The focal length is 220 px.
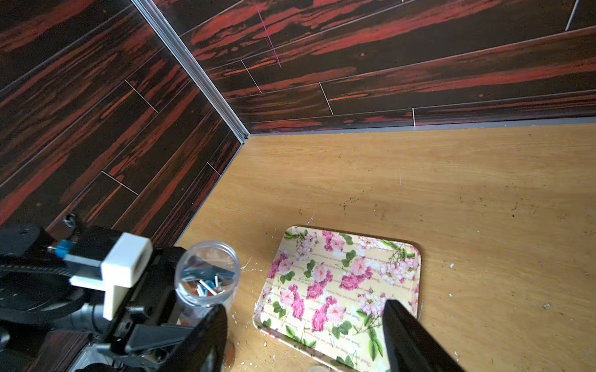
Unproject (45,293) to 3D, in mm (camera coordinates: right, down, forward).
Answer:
(-239, 95, 211)

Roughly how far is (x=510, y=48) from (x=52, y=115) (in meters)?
0.97

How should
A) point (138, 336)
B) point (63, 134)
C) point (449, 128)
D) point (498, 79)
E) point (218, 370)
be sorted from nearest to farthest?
point (218, 370)
point (138, 336)
point (498, 79)
point (449, 128)
point (63, 134)

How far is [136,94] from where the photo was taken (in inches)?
26.38

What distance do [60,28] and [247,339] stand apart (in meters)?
0.80

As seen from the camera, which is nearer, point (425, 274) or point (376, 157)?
point (425, 274)

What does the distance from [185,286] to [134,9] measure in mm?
817

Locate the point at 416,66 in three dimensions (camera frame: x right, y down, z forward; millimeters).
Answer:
(252, -236, 464)

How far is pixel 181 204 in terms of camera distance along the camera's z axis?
31.86 inches

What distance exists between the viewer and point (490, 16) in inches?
14.23

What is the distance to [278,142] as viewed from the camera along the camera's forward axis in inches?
31.51

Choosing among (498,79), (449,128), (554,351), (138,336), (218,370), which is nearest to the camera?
(218,370)

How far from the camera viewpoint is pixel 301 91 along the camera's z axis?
652 mm

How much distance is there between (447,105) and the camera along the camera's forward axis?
0.50m

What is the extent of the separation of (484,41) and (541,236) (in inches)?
12.56

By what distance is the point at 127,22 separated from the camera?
0.64 m

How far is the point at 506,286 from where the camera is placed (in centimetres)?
31.3

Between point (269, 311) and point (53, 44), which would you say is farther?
point (53, 44)

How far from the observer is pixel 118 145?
25.42 inches

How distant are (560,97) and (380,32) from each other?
1.143ft

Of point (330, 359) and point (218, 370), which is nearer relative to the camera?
point (218, 370)

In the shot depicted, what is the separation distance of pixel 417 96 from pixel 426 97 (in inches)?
0.76

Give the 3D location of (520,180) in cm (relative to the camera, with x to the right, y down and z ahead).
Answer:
(39.4, -0.9, 38.3)
